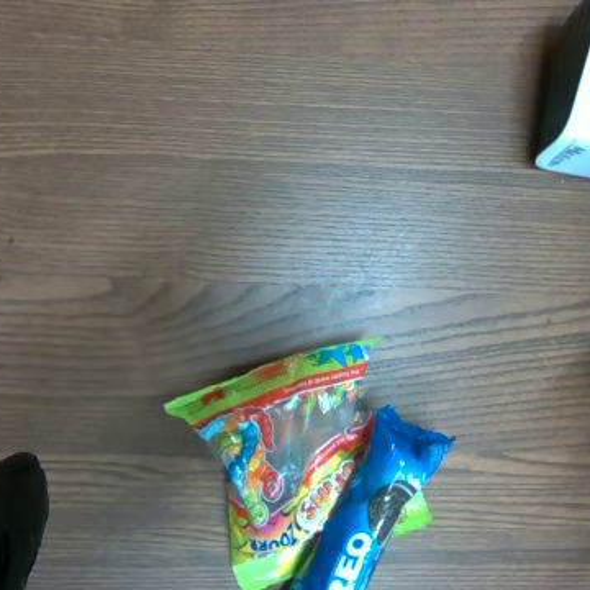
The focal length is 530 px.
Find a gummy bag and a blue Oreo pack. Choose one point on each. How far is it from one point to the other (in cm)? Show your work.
Gummy bag: at (281, 418), depth ~ 32.9 cm
Blue Oreo pack: at (408, 449), depth ~ 34.2 cm
Offset across the image ~ 8.4 cm
Depth offset = 34.2 - 32.9 = 1.3 cm
Total distance = sqrt(offset across the image**2 + depth offset**2) = sqrt(8.4**2 + 1.3**2) = 8.5 cm
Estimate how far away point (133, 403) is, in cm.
37.4
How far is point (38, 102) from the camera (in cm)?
37.3
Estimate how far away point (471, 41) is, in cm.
40.8
